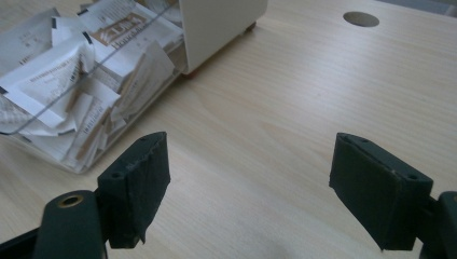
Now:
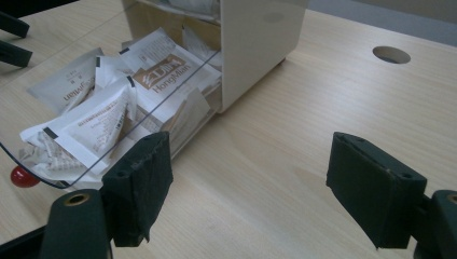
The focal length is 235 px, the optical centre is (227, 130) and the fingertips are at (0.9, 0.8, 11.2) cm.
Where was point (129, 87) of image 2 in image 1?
[86, 44]
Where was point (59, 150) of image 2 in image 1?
[10, 105]
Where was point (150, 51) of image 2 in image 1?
[110, 11]
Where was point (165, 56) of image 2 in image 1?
[125, 15]
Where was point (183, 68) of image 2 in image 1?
[144, 25]
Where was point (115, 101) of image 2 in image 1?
[71, 57]
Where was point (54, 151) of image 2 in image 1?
[4, 106]
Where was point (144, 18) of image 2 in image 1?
out of view
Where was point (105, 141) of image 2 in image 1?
[59, 95]
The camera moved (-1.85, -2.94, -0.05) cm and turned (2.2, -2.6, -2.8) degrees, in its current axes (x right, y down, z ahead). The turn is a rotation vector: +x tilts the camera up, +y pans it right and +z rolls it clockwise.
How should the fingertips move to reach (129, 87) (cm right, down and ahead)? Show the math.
Same point in image 1: (86, 44)
Lens distortion: small
With the camera's turn undone = (86, 44) rotated by (-2.2, 2.6, 2.8) degrees = (106, 50)
Parallax in y = 50 - 87 = -37 px
Pixels from centre = 50 - 130 = -80 px
Depth = (focal length * move down - pixels from centre * move ahead) / parallax = (235 * (-2.94) - (-80) * (-0.05)) / (-37) = (-690.9 - 4) / (-37) = -694.9 / (-37) = 18.8 cm
Right of the camera = (x - centre x) * depth / focal length = (129 - 227) * 18.8 / 235 = -7.8 cm
Down from the camera = (y - centre y) * depth / focal length = (87 - 130) * 18.8 / 235 = -3.4 cm
Offset = (right, down, depth) - fingertips = (-7.8, -3.4, 18.8) - (0.9, 0.8, 11.2) = (-8.7, -4.2, 7.6) cm
Would closing now pinch that exact spot? no
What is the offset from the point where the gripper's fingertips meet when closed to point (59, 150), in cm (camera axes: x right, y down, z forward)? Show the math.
Same point in image 1: (10, 105)
Lens distortion: small
With the camera's turn undone = (10, 105) rotated by (-2.2, 2.6, 2.8) degrees = (31, 105)
Parallax in y = 105 - 150 = -45 px
Pixels from centre = 105 - 130 = -25 px
Depth = (focal length * move down - pixels from centre * move ahead) / parallax = (235 * (-2.94) - (-25) * (-0.05)) / (-45) = (-690.9 - 1.25) / (-45) = -692.15 / (-45) = 15.4 cm
Right of the camera = (x - centre x) * depth / focal length = (59 - 227) * 15.4 / 235 = -11.0 cm
Down from the camera = (y - centre y) * depth / focal length = (150 - 130) * 15.4 / 235 = 1.3 cm
Offset = (right, down, depth) - fingertips = (-11.0, 1.3, 15.4) - (0.9, 0.8, 11.2) = (-11.9, 0.5, 4.2) cm
Would closing now pinch that exact spot? no
